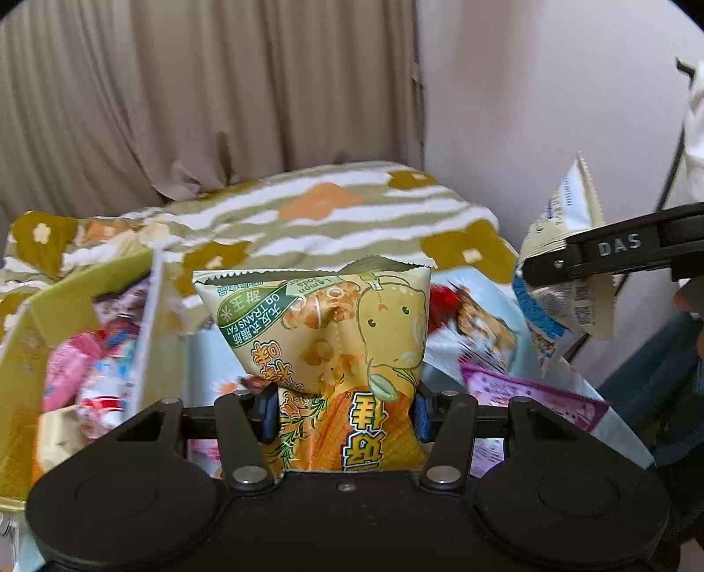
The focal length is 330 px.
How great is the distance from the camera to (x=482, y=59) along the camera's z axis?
76.2 cm

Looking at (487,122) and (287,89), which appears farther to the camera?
(287,89)

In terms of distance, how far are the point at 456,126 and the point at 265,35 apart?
2.682 feet

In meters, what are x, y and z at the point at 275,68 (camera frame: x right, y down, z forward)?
(-0.299, -0.943, 1.023)

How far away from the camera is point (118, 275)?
0.340 meters

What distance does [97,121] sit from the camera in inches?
34.90

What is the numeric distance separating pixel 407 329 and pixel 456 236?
2.579ft

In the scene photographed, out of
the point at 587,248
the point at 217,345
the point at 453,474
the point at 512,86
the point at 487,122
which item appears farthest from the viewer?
the point at 487,122

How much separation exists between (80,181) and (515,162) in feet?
5.667

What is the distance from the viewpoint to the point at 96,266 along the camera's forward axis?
327 millimetres

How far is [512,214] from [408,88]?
70.3 centimetres

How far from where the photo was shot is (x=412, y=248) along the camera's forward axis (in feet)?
2.637

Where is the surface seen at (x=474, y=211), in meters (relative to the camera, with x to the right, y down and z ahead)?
(0.366, -0.283, 0.900)

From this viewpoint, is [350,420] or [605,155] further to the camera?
[605,155]

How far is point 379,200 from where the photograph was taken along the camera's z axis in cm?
101.4

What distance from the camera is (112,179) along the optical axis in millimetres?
1076

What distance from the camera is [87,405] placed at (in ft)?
0.739

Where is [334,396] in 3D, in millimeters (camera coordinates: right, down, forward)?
(-6, 32, 114)

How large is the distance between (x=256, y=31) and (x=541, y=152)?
1081 millimetres

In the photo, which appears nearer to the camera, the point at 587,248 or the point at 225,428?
the point at 225,428

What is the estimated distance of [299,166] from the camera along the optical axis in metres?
1.320

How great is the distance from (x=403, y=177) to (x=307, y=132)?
45.6 cm

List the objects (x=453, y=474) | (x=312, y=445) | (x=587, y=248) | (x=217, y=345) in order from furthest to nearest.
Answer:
(x=217, y=345)
(x=587, y=248)
(x=312, y=445)
(x=453, y=474)
